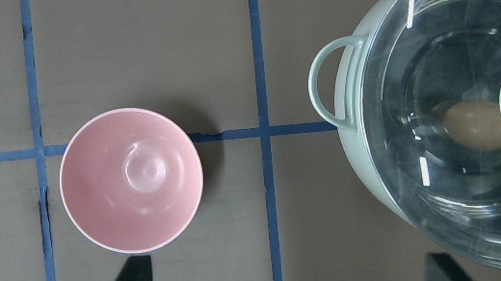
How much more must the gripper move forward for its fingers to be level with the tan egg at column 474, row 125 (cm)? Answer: 21.4
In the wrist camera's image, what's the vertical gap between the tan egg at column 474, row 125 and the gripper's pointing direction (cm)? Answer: up by 1.8
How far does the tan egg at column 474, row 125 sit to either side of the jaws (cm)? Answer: right by 17.4
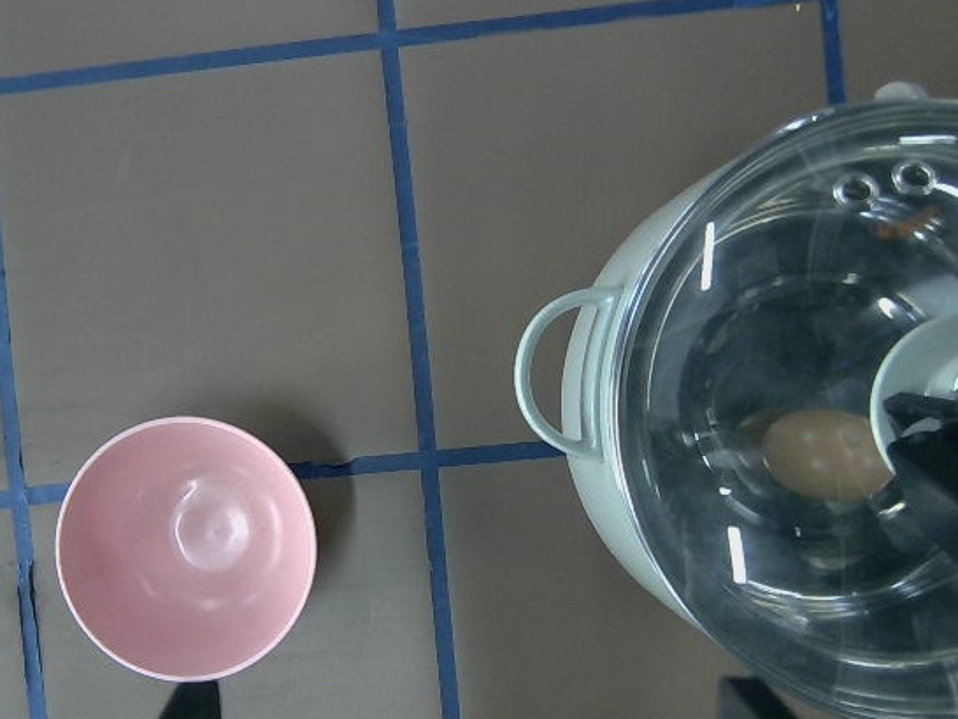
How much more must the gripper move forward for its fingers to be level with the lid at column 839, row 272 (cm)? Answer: 23.2
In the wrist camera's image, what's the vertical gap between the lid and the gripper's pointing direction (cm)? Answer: up by 9.7
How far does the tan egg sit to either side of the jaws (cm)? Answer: right by 17.9
